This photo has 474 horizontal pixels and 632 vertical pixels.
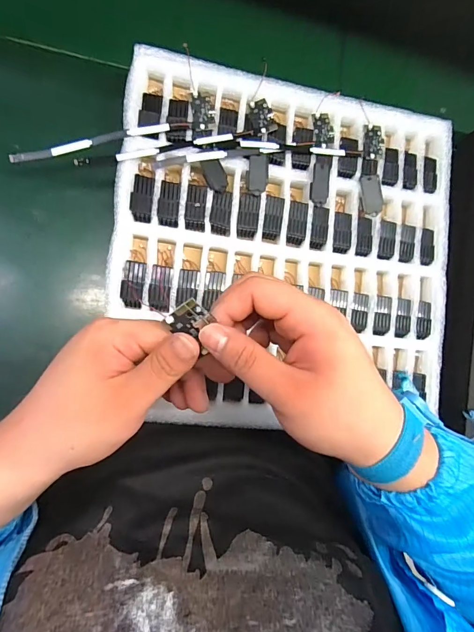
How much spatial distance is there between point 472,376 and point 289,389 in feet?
0.987

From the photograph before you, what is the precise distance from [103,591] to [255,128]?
1.243ft

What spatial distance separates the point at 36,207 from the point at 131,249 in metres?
0.116

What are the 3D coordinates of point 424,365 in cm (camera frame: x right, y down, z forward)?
(19.8, 5.2, 39.1)

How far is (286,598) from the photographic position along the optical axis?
0.705ft

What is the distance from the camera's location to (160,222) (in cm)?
33.9

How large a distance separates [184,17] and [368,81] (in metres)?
0.256

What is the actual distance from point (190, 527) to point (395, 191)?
1.214ft

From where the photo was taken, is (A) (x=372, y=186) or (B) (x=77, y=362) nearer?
(B) (x=77, y=362)

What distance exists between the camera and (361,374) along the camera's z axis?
0.667ft

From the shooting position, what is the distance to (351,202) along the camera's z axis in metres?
0.383

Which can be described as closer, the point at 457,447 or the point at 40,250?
the point at 457,447

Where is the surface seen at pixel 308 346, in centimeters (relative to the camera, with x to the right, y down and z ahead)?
(4.0, 1.7, 20.7)

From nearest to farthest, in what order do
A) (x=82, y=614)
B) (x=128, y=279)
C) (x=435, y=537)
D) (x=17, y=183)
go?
(x=82, y=614), (x=435, y=537), (x=128, y=279), (x=17, y=183)

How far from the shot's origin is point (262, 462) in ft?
1.041

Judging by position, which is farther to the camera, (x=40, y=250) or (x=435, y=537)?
(x=40, y=250)

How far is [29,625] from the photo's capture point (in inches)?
6.85

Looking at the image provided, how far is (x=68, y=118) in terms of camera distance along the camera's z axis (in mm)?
391

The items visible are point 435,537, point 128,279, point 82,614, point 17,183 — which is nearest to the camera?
point 82,614

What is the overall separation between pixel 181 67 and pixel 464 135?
34.5 centimetres

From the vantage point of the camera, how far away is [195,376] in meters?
0.252

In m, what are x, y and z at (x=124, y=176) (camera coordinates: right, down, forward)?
(-0.101, -0.126, 0.334)

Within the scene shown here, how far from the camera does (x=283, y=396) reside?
20.1cm
